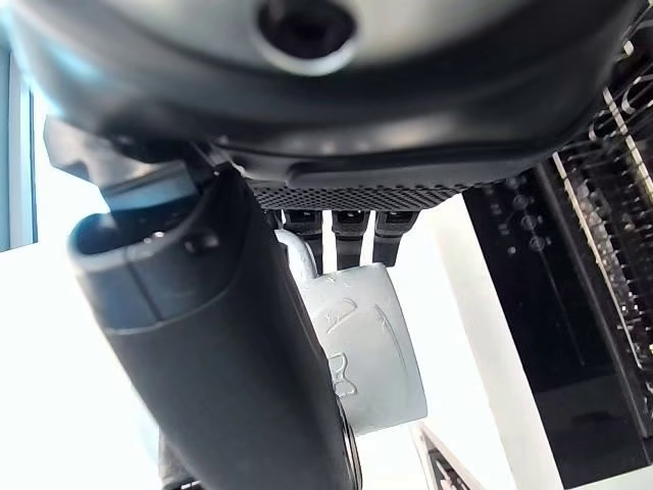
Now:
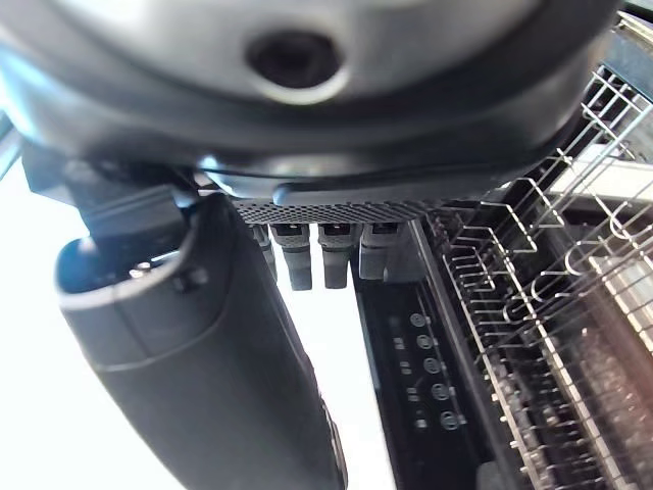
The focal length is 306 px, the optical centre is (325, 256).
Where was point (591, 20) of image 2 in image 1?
on the gripper
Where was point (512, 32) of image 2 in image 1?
on the gripper
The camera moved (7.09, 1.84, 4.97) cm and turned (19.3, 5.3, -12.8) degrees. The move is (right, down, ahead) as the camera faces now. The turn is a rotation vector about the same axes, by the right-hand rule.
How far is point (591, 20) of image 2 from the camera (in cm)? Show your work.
In image 1: it moves with the camera, so can't triangulate
Depth by eye ≈ 4.2 cm
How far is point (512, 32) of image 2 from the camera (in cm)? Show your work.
In image 1: it moves with the camera, so can't triangulate
Depth by eye ≈ 4.0 cm
